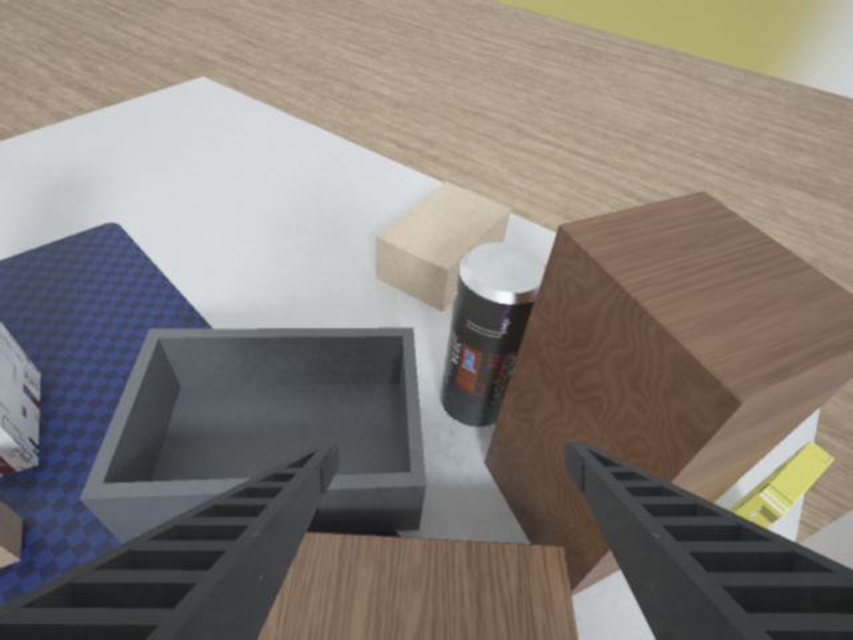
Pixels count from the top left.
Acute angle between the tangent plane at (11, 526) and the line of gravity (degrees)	0
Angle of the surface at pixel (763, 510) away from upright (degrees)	0
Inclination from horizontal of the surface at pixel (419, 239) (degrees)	0
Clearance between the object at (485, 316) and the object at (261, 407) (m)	0.022
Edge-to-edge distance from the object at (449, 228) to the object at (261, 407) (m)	0.082
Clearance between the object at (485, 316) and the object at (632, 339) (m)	0.023
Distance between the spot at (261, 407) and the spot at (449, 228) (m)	0.222
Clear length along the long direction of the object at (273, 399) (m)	0.159
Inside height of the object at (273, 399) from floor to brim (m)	0.053
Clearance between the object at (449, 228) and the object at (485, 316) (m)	0.069
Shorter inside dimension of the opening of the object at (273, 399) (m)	0.100
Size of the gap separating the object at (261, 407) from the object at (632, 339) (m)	0.048
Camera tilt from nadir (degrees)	44
